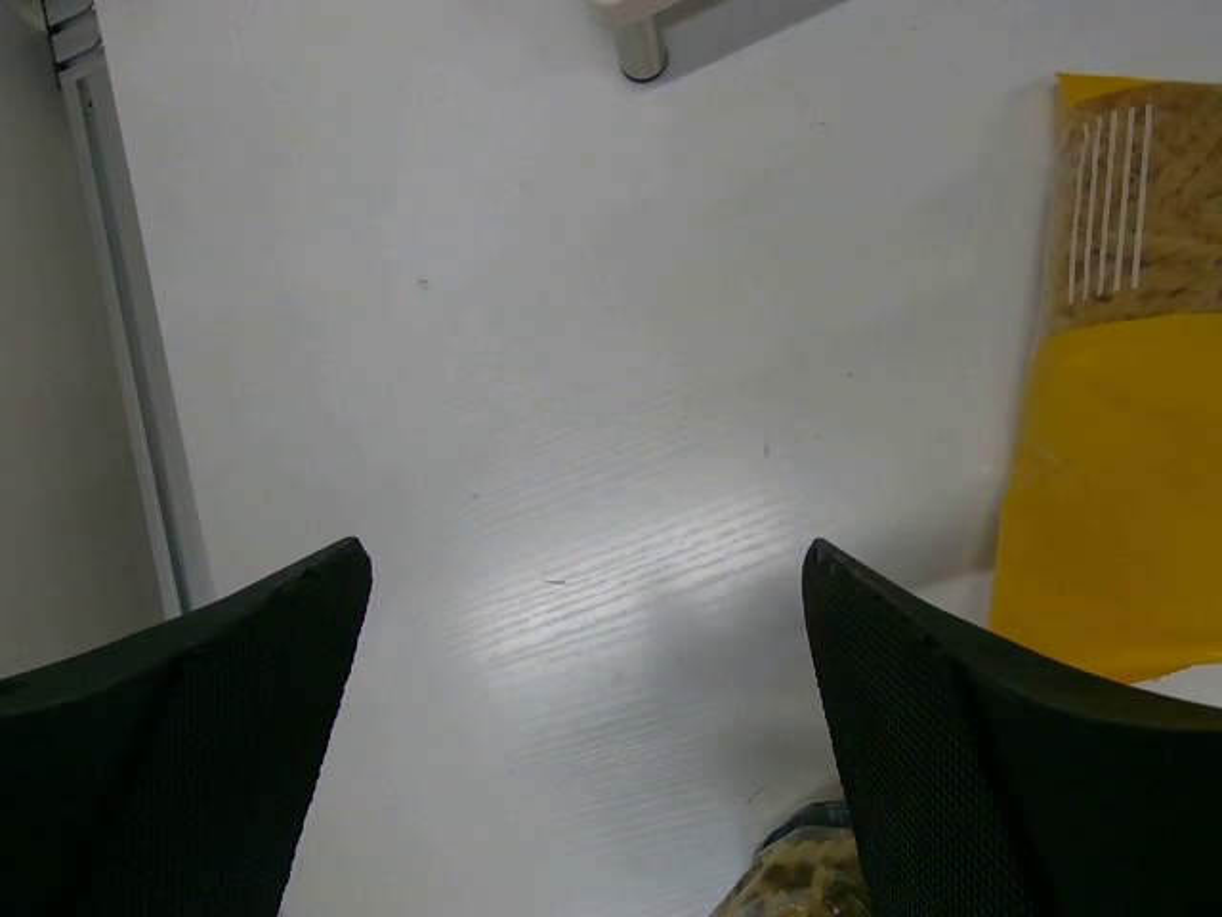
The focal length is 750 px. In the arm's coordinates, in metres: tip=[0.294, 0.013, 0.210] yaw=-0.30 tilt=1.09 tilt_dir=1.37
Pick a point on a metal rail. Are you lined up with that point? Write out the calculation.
Metal rail: at (125, 344)
Where the gripper would land if it went straight down: (683, 587)
Gap right in the picture ≈ -0.327 m
Gap up in the picture ≈ 0.142 m
Picture right, in the arm's axes = (cos(yaw), sin(yaw)) = (cos(-0.30), sin(-0.30)) = (0.955, -0.296)
Picture up, in the arm's axes = (-sin(yaw), cos(yaw)) = (0.296, 0.955)
Move = gap right × picture right + gap up × picture up = -0.327 × (0.955, -0.296) + 0.142 × (0.296, 0.955) = (-0.270, 0.232) m
New position = tip + move = (0.294, 0.013) + (-0.270, 0.232) = (0.024, 0.245) m
Distance to move = √((-0.270)² + 0.232²) = 0.356 m
Lined up (within 0.02 m)? 0.356 ≥ 0.02, so no
